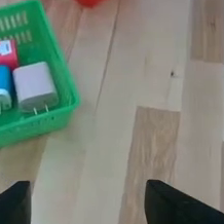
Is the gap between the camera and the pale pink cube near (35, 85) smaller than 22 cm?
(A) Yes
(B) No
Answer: B
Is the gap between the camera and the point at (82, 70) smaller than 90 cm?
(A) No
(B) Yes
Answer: B
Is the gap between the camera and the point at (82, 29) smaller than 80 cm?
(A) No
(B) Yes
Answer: B
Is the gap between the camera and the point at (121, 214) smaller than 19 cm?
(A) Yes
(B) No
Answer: B
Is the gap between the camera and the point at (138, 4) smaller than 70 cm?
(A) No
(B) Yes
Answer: B
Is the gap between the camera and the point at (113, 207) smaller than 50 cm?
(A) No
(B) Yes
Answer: B
